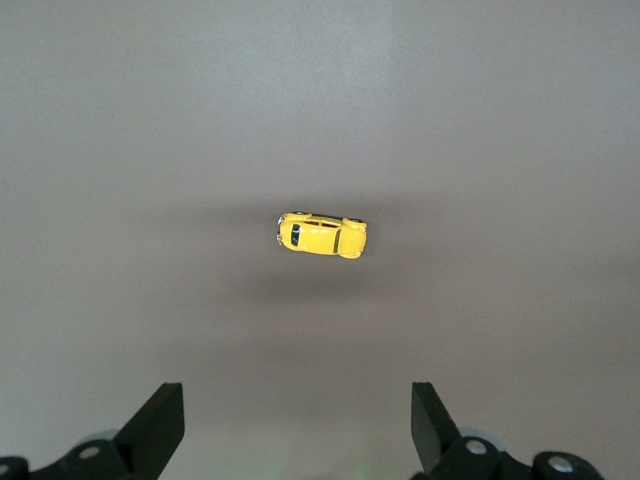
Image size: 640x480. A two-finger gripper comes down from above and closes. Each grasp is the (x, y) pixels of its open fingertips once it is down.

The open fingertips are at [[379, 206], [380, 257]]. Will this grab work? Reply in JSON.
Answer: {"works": false, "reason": "misses"}

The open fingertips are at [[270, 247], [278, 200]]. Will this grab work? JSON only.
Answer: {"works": false, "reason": "slips"}

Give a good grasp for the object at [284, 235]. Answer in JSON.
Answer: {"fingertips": [[317, 254], [326, 208]]}

